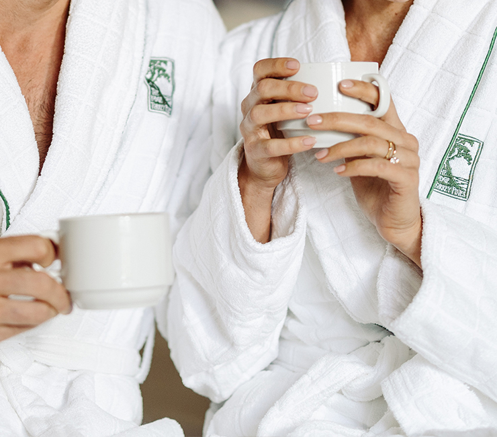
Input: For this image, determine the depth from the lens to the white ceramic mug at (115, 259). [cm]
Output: 63.9 cm
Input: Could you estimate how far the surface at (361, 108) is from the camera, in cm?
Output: 70.2 cm
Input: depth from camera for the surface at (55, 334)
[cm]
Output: 92.1 cm
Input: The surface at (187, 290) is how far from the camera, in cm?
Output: 95.4 cm
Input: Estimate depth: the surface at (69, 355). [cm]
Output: 92.3 cm
